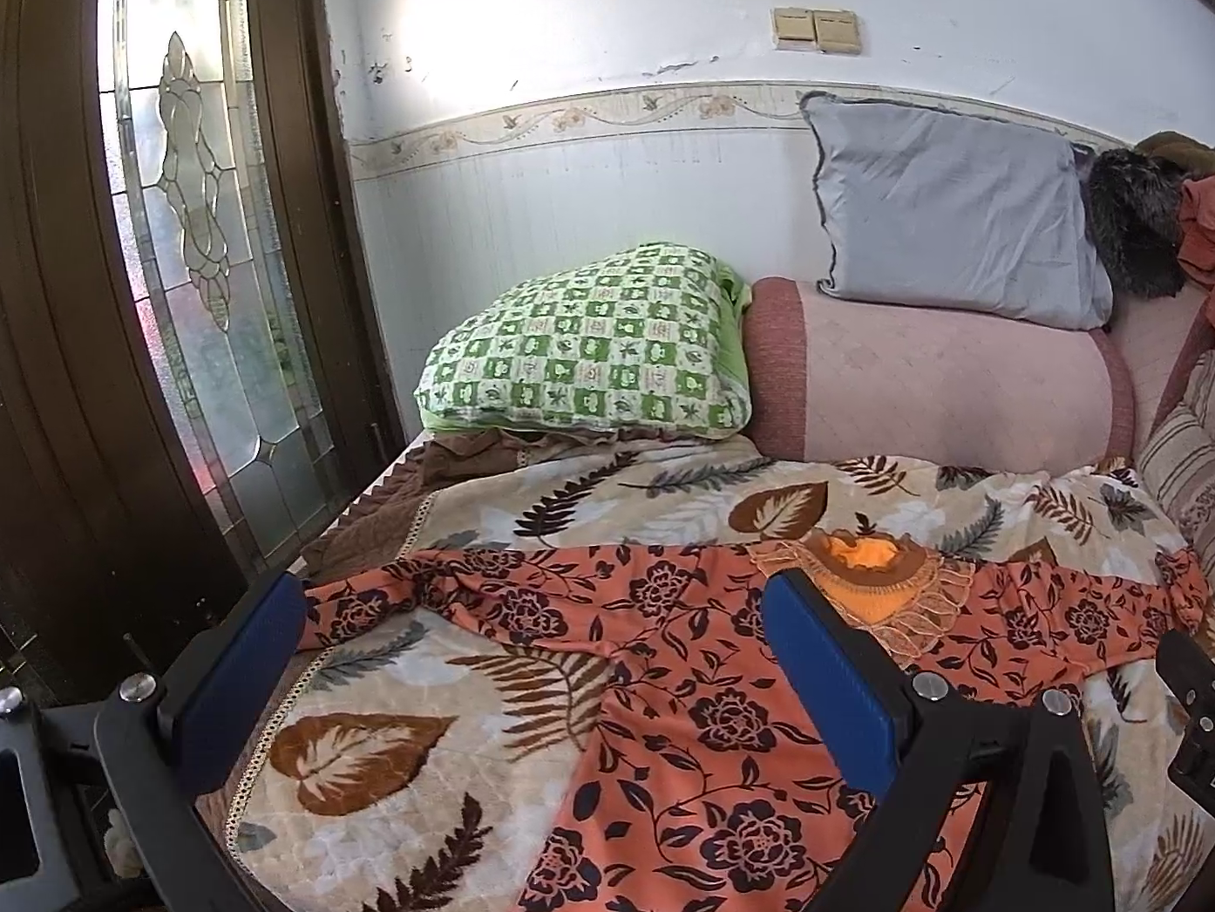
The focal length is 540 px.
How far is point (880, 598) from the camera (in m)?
0.452
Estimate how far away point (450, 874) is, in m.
0.278
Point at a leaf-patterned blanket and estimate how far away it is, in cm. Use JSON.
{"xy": [390, 862], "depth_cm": 28.6}
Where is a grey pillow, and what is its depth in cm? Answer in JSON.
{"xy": [942, 209], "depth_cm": 65.3}
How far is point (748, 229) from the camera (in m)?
0.931
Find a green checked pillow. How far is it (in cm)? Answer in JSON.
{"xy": [632, 339], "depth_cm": 76.0}
